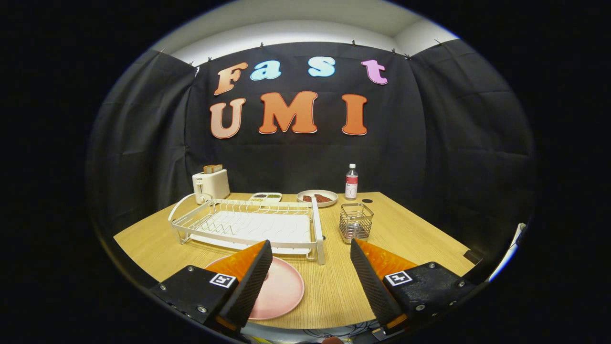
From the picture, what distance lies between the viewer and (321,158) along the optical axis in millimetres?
867

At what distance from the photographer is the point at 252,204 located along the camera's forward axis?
519 millimetres

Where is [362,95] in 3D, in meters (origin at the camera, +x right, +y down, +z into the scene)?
(0.331, -0.581, 0.785)

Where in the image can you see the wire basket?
(356, 221)

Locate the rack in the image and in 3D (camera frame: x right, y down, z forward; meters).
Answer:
[248, 225], at (-0.190, 0.172, 0.457)

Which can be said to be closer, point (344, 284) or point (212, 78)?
point (344, 284)

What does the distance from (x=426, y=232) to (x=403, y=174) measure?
23.63 inches

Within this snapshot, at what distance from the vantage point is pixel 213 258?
0.282 m

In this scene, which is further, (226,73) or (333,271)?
(226,73)

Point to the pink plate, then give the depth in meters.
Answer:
(281, 289), 0.205 meters

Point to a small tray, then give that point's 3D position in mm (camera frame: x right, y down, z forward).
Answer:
(267, 196), at (-202, 103, 755)

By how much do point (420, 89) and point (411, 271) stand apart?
1.252 meters

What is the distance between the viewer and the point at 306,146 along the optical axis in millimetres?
858

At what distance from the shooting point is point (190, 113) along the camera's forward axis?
0.820 m

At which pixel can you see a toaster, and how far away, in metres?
(210, 184), 0.589 metres

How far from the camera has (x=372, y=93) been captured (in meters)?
0.778

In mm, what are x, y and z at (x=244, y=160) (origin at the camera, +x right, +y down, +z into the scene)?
(-382, -122, 881)

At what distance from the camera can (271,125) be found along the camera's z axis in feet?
2.749

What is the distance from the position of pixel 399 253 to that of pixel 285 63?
122.4 cm

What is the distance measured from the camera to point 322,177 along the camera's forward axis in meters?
0.886

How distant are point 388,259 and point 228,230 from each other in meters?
0.457

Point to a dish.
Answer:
(317, 197)
